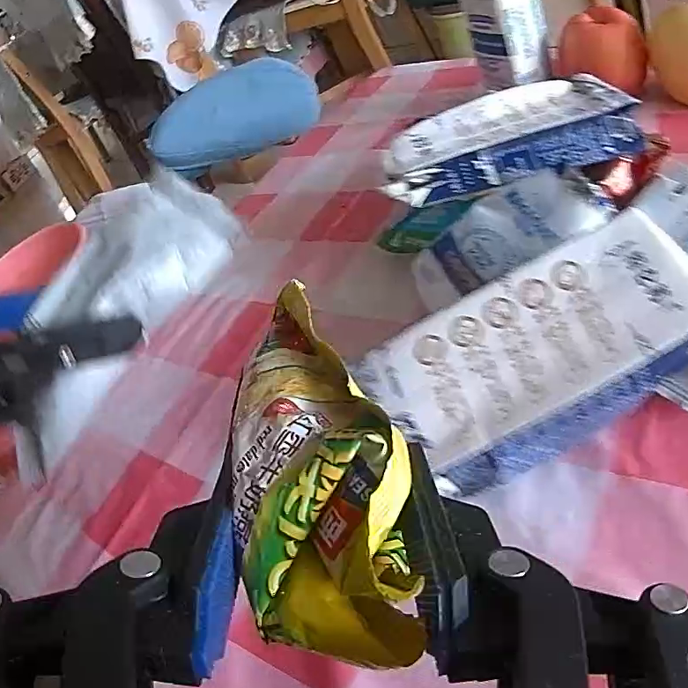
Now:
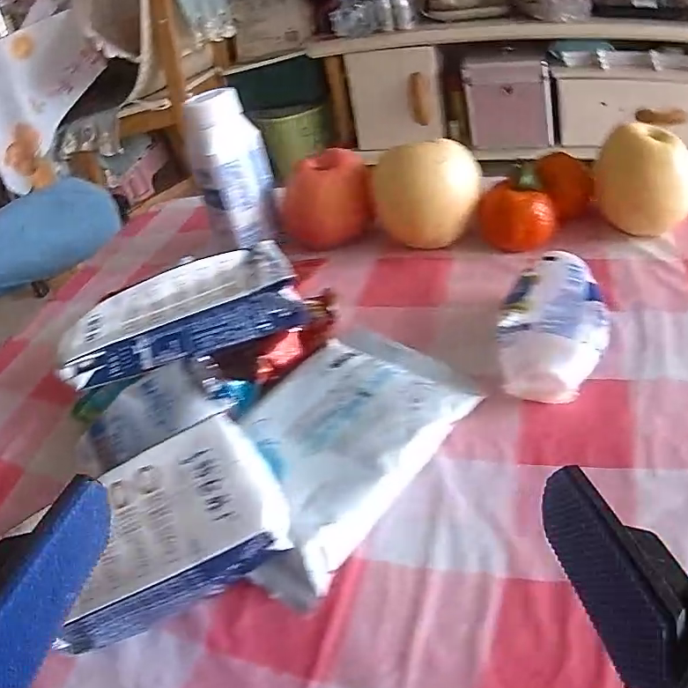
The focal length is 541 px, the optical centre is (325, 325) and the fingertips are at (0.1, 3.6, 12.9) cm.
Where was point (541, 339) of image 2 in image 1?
out of view
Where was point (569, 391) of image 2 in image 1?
out of view
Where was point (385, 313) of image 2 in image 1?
out of view
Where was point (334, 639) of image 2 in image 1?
out of view
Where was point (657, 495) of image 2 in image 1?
out of view
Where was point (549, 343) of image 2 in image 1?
out of view
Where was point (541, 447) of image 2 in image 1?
out of view
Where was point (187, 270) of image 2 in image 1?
[508, 95]
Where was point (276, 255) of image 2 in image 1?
[606, 86]
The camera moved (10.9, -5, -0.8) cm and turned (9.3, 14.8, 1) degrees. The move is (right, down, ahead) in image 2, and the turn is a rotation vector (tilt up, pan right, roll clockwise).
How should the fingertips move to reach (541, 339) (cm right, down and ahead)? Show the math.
Match in image 1: out of view, so can't triangulate
Depth ≈ 24.9 cm
Right of the camera ≈ 10.5 cm
Down from the camera ≈ 0.7 cm
Offset = (right, down, depth) - fingertips = (10.5, 0.7, 24.9) - (0.1, 3.6, 12.9) = (10.4, -2.9, 12.0) cm
Between the fingers? no
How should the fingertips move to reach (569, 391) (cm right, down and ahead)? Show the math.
Match in image 1: out of view, so can't triangulate
Depth ≈ 23.6 cm
Right of the camera ≈ 11.6 cm
Down from the camera ≈ 3.1 cm
Offset = (right, down, depth) - fingertips = (11.6, 3.1, 23.6) - (0.1, 3.6, 12.9) = (11.5, -0.5, 10.7) cm
Between the fingers? no
